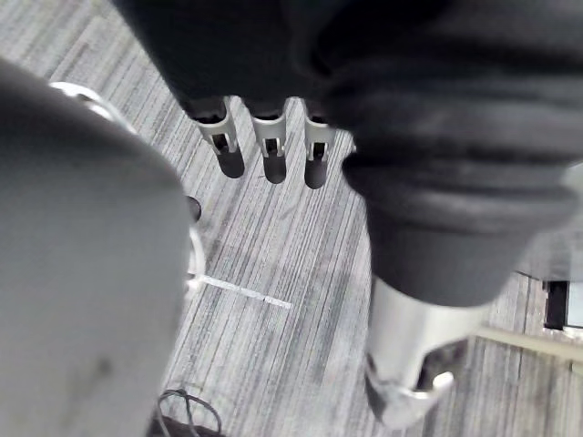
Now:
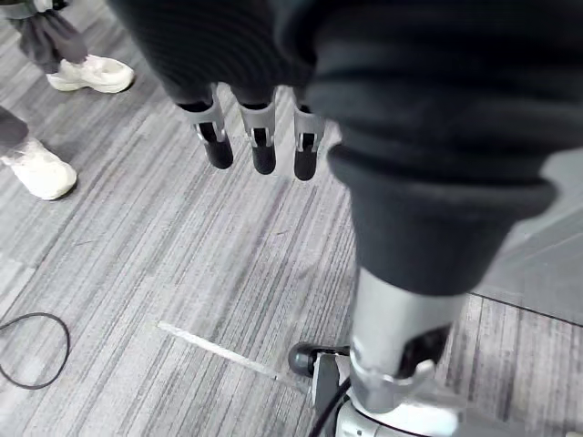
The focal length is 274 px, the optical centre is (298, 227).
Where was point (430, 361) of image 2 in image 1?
on the gripper
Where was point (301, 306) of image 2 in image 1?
[283, 242]
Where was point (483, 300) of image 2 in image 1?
hidden
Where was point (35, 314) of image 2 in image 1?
out of view
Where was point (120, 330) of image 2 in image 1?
hidden
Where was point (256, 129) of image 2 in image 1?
on the gripper
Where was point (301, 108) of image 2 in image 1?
on the gripper
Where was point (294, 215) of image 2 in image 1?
hidden
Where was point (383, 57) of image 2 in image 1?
on the gripper
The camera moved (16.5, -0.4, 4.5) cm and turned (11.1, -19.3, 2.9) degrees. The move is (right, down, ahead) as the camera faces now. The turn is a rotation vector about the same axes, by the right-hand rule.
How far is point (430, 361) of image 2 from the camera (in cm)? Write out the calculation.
In image 1: it moves with the camera, so can't triangulate
Depth ≈ 11.8 cm
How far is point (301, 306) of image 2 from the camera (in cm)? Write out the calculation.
In image 1: (283, 242)
Lens distortion: small
Without the rotation = (283, 242) rotated by (-11.1, 19.3, -2.9) degrees = (381, 297)
Parallax in x = 381 − 301 = 80 px
Pixels from centre = 381 − 298 = 83 px
Depth = (focal length × move right − pixels from centre × move ahead) / parallax = (274 × 16.5 − 83 × 4.5) / 80 = (4521 − 373.5) / 80 = 4147.5 / 80 = 51.8 cm
